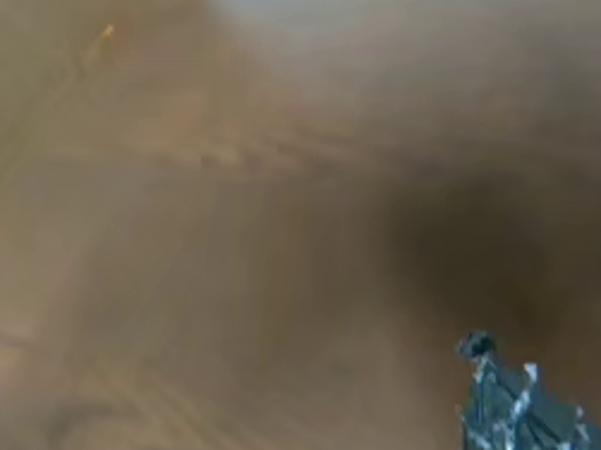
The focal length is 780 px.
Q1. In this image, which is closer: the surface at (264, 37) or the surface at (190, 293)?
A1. the surface at (190, 293)

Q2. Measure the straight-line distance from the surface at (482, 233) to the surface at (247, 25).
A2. 41.0 cm

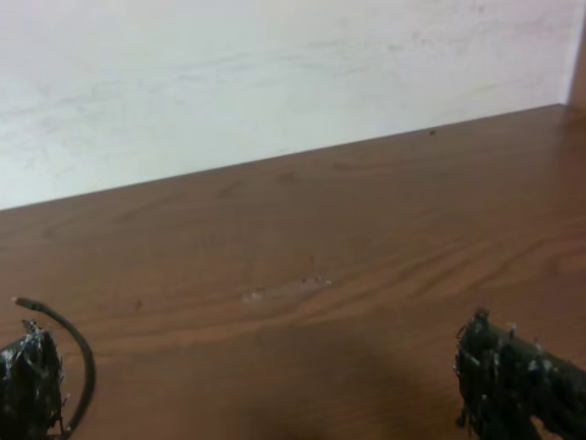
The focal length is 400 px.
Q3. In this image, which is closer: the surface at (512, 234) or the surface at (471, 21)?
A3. the surface at (512, 234)

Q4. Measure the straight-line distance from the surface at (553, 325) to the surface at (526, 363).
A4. 26.7 cm

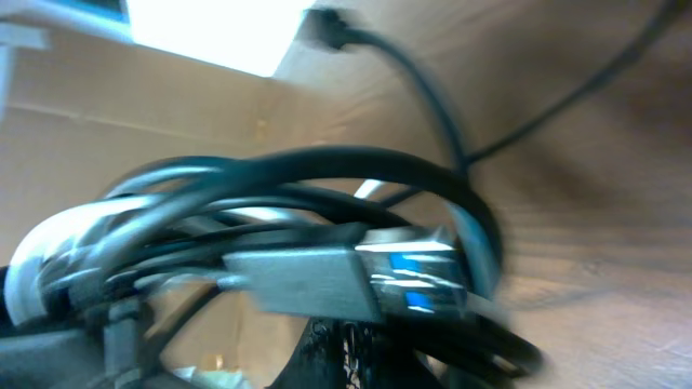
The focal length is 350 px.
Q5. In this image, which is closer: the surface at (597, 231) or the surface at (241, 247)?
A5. the surface at (241, 247)

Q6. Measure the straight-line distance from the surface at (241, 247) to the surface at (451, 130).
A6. 22.8 cm

